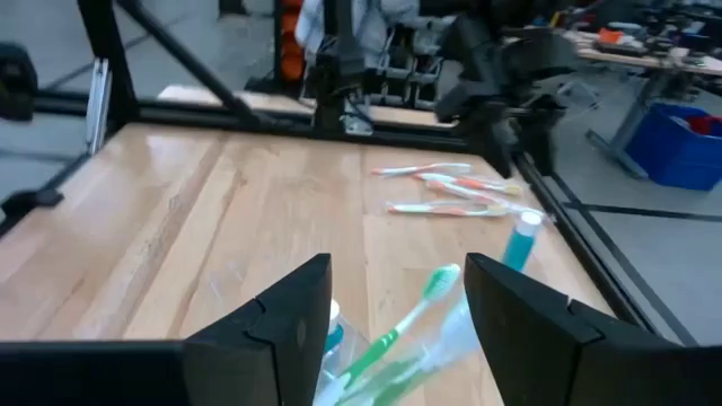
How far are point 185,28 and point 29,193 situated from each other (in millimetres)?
3675

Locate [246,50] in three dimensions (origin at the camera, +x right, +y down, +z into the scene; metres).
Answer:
(-1.043, -1.374, 3.223)

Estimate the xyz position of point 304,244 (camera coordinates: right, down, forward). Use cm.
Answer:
(-7.5, 4.9, 45.6)

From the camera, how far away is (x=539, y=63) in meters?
0.35

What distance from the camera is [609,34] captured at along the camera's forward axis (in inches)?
88.03

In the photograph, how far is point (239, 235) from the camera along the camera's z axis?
0.45 meters

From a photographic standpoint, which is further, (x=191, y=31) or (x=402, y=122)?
(x=191, y=31)

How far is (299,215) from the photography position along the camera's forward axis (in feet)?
1.63

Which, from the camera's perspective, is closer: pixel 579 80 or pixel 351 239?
pixel 351 239

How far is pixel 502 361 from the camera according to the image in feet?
0.27

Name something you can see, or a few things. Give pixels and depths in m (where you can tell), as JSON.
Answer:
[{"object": "toothbrushes", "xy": [452, 188], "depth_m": 0.583}, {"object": "holder", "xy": [348, 347]}]

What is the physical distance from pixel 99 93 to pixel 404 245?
525mm

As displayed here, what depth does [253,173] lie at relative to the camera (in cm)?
56.1

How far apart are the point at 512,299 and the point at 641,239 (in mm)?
2351

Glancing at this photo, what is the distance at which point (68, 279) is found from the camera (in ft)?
1.22

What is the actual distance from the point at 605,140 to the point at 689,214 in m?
0.85

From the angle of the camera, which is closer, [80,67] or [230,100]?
[230,100]

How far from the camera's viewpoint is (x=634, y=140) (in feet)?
8.48
